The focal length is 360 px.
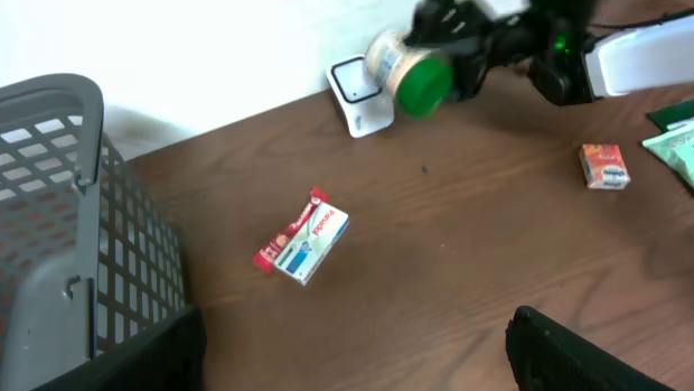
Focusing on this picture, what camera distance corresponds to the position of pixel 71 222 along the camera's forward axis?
1.704 ft

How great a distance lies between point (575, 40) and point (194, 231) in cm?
58.4

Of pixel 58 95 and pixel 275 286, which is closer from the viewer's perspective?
pixel 58 95

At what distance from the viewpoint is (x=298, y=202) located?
603mm

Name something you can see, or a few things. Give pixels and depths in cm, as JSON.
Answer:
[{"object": "scanner", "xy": [354, 87], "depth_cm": 63.5}, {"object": "bottle", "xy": [405, 73], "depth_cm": 38.0}]

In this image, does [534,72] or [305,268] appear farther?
[305,268]

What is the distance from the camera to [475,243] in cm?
53.1

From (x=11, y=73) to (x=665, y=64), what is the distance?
2.610ft

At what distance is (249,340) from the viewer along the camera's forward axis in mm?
489

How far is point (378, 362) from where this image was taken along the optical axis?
45.7cm

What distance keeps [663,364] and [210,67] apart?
2.517 ft

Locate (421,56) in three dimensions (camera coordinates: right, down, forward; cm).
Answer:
(7.8, -14.5, 37.7)

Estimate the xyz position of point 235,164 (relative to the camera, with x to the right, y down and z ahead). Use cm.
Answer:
(-20.1, -5.7, 66.1)

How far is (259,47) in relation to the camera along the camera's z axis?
0.627m

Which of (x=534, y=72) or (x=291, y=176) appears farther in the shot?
(x=291, y=176)

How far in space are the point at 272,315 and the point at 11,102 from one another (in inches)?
14.75

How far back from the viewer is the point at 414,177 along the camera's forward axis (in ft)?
1.988

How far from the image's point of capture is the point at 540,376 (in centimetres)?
8.0
